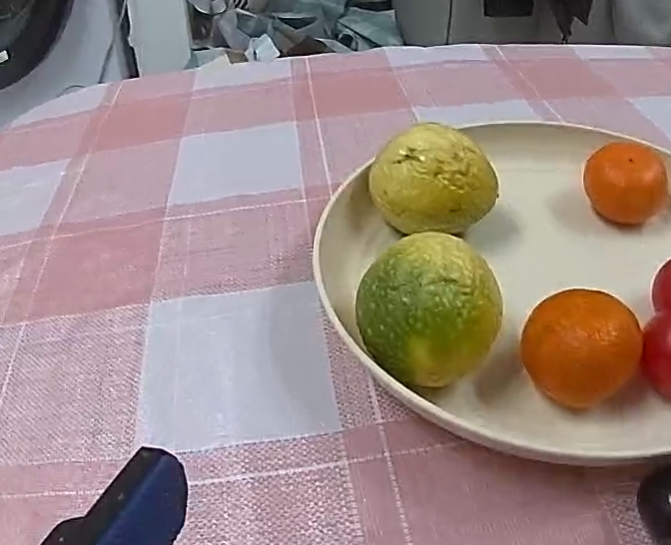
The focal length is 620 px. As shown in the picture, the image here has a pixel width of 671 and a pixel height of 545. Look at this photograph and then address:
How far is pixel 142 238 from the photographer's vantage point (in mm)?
290

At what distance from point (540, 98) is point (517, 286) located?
195 mm

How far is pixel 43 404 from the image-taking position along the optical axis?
21.5cm

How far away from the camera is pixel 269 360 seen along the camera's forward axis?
0.23m

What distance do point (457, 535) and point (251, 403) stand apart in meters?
0.08

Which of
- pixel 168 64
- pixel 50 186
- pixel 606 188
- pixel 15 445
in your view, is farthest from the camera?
pixel 168 64

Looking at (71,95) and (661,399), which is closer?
(661,399)

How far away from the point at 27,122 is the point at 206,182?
0.655 feet

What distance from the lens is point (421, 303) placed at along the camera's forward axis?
177 mm

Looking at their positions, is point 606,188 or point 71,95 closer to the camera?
point 606,188

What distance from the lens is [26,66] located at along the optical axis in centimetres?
112.7

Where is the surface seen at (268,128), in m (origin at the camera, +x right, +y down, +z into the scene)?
(-0.042, -0.087, 0.365)

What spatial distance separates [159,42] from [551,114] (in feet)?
3.58

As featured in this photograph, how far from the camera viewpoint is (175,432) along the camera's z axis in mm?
203

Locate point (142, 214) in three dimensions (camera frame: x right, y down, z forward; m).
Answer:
(-0.100, -0.030, 0.306)

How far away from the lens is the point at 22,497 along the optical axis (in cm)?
18.4

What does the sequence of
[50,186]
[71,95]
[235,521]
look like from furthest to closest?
[71,95], [50,186], [235,521]

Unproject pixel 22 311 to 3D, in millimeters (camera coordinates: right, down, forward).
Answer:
(-145, 17, 256)

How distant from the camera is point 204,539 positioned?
0.562 ft

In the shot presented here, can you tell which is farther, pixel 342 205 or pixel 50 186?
pixel 50 186

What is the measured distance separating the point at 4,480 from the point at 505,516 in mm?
172

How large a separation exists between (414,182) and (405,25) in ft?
4.40

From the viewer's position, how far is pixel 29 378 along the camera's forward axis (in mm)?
225
